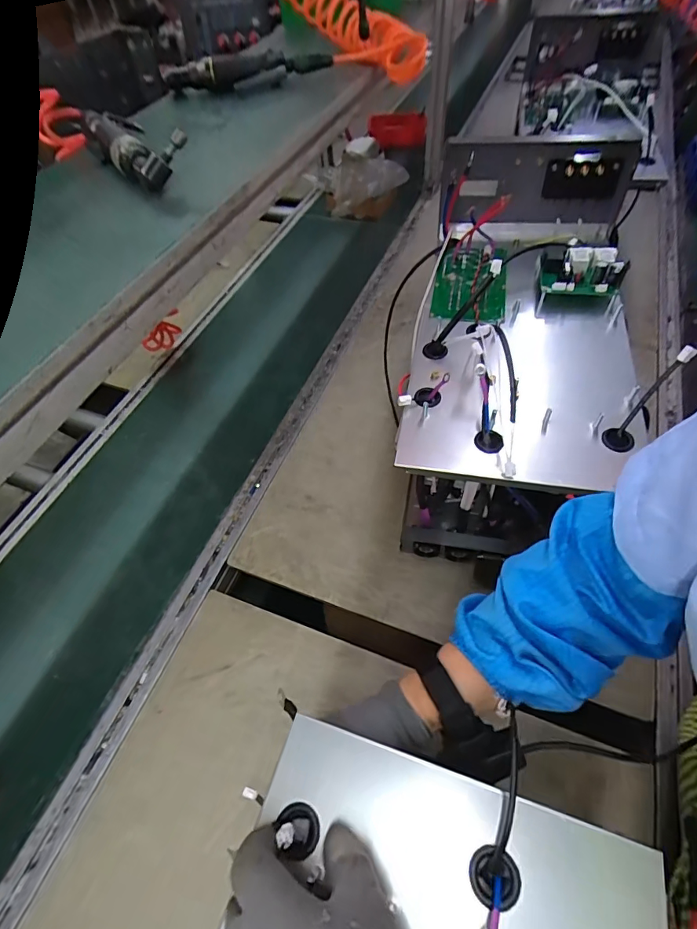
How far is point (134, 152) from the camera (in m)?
0.542
